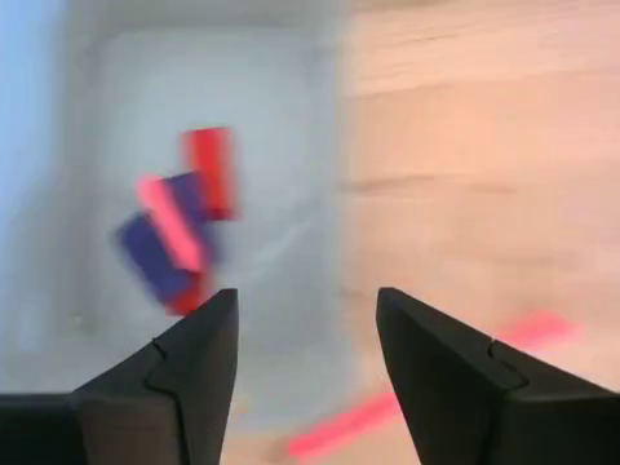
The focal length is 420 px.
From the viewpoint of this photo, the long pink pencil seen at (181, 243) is 209 millimetres away.
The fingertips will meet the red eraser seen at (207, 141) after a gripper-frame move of 45 millimetres left, 27 millimetres up and 130 millimetres forward.
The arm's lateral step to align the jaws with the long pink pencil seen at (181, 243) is 56 millimetres left.
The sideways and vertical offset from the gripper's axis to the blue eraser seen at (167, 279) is 64 millimetres left and 39 millimetres down.
